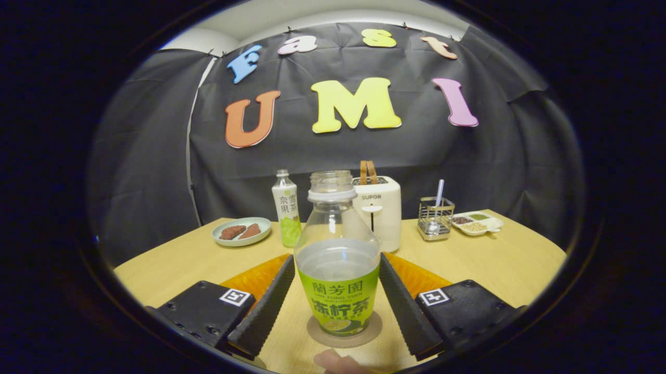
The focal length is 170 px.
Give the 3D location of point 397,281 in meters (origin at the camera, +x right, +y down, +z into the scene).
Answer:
(0.042, 0.073, 0.096)

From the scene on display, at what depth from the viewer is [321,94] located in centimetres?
58.7

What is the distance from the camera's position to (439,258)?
0.911 feet

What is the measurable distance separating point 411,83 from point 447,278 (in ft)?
2.601

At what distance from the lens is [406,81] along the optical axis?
0.531 metres

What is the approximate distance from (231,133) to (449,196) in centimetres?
101.1

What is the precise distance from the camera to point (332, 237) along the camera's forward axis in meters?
0.117

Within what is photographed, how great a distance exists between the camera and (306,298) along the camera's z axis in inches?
7.96

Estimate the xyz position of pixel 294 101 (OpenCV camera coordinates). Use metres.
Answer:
(-0.182, -0.436, 0.597)

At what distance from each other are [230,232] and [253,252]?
150 mm

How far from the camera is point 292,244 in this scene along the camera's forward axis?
387 mm

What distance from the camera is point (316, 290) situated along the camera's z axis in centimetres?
11.0

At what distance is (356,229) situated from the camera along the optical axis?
4.86 inches

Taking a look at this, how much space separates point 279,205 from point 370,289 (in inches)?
12.02

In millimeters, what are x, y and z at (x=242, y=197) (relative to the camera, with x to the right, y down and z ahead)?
(-422, 34, 657)

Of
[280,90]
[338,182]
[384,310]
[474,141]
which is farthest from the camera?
[280,90]

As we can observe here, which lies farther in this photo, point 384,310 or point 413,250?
point 413,250

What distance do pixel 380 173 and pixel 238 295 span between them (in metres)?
0.581

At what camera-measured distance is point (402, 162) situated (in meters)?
0.571

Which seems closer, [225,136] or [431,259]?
[431,259]

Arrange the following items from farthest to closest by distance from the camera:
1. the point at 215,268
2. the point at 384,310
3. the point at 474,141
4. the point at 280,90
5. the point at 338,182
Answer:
the point at 280,90
the point at 474,141
the point at 215,268
the point at 384,310
the point at 338,182

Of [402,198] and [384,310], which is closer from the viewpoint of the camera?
[384,310]

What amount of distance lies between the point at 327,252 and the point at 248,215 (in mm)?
681
